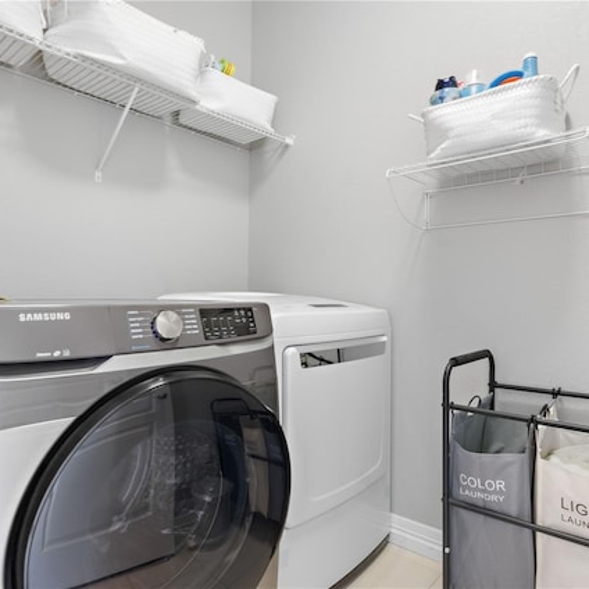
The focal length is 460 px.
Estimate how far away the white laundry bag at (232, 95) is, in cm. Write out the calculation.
Opposite edges: (198, 86), (275, 110)
Physical span ~ 32.5 cm
Span in pixels = sqrt((275 - 198)**2 + (110 - 86)**2) = 81 px
Distance = focal length * physical span / span in pixels = 460 * 32.5 / 81 = 184.6 cm
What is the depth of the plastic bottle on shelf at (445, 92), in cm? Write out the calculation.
Opposite edges: (430, 95), (460, 95)
Physical span ~ 9.2 cm
Span in pixels = 460 - 430 = 30 px
Distance = focal length * physical span / span in pixels = 460 * 9.2 / 30 = 141.1 cm
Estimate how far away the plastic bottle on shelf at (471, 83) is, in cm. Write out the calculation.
Opposite edges: (473, 69), (473, 95)
Physical span ~ 7.9 cm
Span in pixels = 95 - 69 = 26 px
Distance = focal length * physical span / span in pixels = 460 * 7.9 / 26 = 139.8 cm
